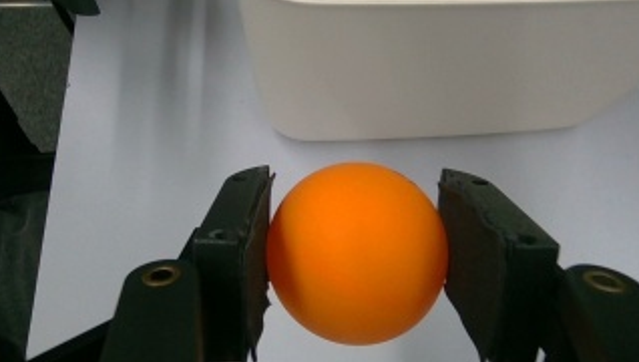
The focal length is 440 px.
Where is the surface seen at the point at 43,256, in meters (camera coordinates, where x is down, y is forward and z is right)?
(0.047, 0.271, -0.174)

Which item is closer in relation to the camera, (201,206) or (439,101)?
(439,101)

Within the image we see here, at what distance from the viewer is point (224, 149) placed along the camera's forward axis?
0.305m

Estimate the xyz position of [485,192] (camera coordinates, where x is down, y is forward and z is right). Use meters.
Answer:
(0.002, 0.089, 0.033)

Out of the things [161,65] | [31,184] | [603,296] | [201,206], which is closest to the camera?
[603,296]

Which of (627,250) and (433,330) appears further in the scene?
(627,250)

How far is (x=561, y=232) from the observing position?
0.298 meters

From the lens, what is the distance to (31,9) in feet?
3.631

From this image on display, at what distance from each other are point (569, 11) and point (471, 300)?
0.157m

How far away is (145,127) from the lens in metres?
0.307

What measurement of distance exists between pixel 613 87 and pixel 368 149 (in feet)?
0.499

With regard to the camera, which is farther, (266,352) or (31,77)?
(31,77)

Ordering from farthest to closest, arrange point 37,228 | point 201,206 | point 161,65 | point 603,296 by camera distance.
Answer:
point 37,228 > point 161,65 > point 201,206 > point 603,296

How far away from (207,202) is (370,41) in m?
0.157

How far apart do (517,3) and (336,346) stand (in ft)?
0.667

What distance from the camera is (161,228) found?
28.3cm

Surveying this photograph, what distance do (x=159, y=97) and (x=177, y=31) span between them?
0.201 ft

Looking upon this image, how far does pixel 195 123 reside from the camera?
12.25 inches

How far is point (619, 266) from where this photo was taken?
0.292 m

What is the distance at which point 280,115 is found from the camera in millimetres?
270

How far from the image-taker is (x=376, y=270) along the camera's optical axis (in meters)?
0.078

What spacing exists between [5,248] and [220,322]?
411 mm

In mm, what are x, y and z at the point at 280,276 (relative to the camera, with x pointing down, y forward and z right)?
(19, 88, -8)
